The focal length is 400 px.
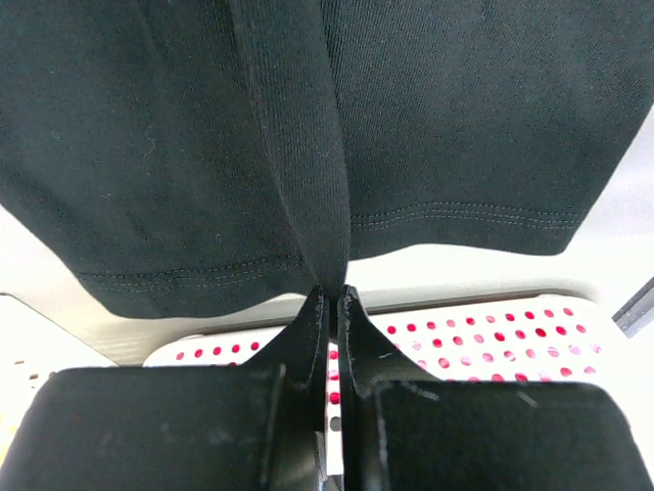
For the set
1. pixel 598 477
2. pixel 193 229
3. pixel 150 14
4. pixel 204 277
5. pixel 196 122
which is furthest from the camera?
pixel 204 277

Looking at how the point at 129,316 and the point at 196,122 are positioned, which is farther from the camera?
the point at 129,316

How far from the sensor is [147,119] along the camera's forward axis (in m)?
0.126

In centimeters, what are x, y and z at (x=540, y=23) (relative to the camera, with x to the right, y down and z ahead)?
(5.7, -6.1, 10.7)

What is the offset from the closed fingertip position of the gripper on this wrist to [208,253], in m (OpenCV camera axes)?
(-0.055, -0.016, 0.025)

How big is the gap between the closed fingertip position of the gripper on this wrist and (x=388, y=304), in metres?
0.095

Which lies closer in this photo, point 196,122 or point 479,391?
point 479,391

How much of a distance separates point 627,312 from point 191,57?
312mm

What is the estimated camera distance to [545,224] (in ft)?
0.520

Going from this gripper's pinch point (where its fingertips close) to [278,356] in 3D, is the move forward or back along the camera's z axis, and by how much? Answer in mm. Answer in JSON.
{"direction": "back", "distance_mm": 65}

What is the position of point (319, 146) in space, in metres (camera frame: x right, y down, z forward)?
(-0.004, -0.028, 0.113)

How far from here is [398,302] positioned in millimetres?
236

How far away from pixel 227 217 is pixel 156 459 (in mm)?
136

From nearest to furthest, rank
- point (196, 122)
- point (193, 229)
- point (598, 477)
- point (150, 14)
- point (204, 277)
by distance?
point (598, 477) < point (150, 14) < point (196, 122) < point (193, 229) < point (204, 277)

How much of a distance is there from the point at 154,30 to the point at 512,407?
120 mm

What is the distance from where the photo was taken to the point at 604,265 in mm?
224

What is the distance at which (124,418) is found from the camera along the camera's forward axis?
0.032 meters

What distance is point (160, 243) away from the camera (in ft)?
0.552

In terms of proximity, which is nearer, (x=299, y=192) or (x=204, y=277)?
(x=299, y=192)

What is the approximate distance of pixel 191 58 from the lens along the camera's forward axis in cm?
11.2

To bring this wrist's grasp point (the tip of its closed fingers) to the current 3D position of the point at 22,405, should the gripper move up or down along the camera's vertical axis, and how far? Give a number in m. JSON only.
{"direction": "down", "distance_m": 0.061}

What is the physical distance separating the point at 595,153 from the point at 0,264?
253 millimetres

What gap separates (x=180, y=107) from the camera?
12.4 cm

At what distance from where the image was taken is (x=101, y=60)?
0.111 m

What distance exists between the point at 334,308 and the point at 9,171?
0.120 meters

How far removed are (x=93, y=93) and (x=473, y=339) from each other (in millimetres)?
199

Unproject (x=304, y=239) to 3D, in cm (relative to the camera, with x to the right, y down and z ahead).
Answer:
(-0.9, -0.2, 12.9)
